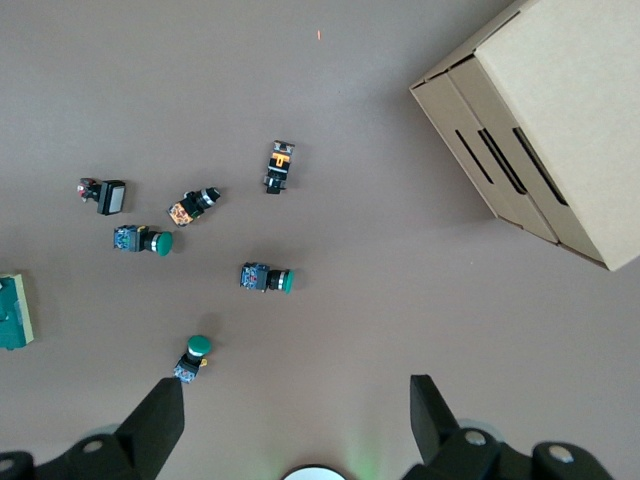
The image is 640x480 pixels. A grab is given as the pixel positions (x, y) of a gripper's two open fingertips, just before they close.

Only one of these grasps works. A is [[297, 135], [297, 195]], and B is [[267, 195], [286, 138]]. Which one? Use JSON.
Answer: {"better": "B", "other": "slips"}

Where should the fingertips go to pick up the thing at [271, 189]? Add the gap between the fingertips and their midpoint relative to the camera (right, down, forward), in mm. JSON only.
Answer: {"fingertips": [[263, 163], [295, 172]], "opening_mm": 49, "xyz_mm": [-63, -109, 574]}

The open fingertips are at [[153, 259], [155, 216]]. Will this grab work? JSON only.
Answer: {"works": true}

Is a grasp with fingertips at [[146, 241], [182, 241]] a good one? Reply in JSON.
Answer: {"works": false, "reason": "finger_hits_object"}

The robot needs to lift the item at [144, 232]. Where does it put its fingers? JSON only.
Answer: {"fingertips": [[146, 254], [147, 219]]}

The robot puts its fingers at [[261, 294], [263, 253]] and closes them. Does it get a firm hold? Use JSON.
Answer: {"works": true}

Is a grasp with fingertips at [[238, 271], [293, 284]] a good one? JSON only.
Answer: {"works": true}

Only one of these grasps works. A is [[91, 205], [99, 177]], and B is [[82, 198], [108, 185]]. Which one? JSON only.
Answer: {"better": "A", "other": "finger_hits_object"}

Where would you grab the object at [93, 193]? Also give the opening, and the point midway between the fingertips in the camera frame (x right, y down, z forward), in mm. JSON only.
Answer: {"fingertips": [[98, 218], [118, 166]], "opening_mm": 90, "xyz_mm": [-325, -73, 583]}

